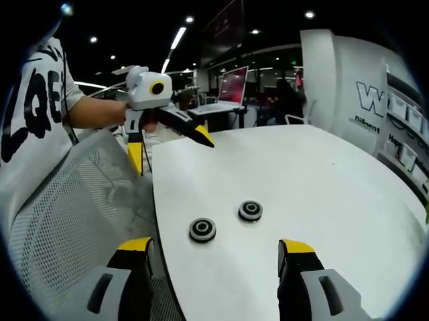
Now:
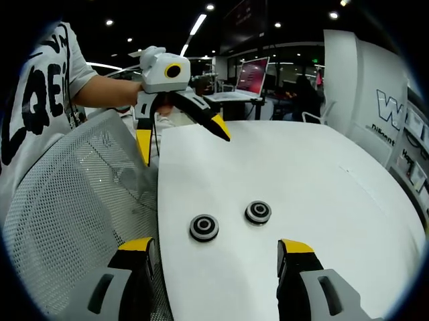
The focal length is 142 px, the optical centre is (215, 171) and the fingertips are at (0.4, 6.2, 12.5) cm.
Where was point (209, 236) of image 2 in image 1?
[208, 236]
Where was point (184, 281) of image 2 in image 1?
[188, 281]
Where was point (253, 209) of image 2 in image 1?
[245, 208]
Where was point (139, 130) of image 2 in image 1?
[130, 143]
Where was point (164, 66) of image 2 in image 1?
[149, 84]
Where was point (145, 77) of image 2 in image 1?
[132, 95]
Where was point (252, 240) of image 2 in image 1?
[247, 237]
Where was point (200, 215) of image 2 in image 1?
[197, 218]
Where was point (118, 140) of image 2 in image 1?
[112, 158]
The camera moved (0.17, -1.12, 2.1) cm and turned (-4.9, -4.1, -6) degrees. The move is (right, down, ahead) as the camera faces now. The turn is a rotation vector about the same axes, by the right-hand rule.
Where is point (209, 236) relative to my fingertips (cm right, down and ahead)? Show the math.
Same point in image 1: (208, 236)
Lens distortion: small
Without the rotation = (208, 236) rotated by (4.9, 4.1, 6) degrees = (212, 221)
Disparity in y = 221 - 236 = -15 px
Pixels from centre = 221 - 171 = 50 px
Depth = (focal length · move down - pixels from centre · move ahead) / disparity = (142 · (-1.12) - 50 · 2.1) / (-15) = (-159.04 - 105) / (-15) = -264.04 / (-15) = 17.6 cm
Right of the camera ≈ -0.8 cm
Down from the camera ≈ 8.7 cm
Offset = (right, down, depth) - fingertips = (-0.8, 8.7, 17.6) - (0.4, 6.2, 12.5) = (-1.2, 2.5, 5.1) cm
Would closing now pinch that exact spot? no
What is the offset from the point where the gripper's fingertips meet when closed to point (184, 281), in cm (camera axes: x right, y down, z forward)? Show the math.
Same point in image 1: (188, 281)
Lens distortion: too large to triangulate
Depth ≈ 13.8 cm
Right of the camera ≈ -4.1 cm
Down from the camera ≈ 14.3 cm
Offset = (right, down, depth) - fingertips = (-4.1, 14.3, 13.8) - (0.4, 6.2, 12.5) = (-4.5, 8.1, 1.3) cm
Would closing now pinch that exact spot? no
